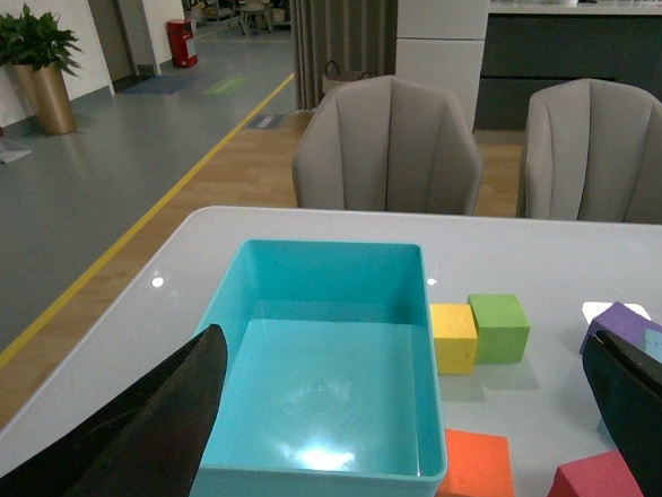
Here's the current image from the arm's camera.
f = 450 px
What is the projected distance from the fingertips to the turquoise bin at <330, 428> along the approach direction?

243 mm.

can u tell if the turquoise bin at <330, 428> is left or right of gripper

Left.

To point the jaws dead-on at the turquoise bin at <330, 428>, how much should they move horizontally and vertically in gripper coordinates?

41 mm left; 337 mm down.

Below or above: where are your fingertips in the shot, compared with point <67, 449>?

Above.

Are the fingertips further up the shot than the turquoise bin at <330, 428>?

Yes.

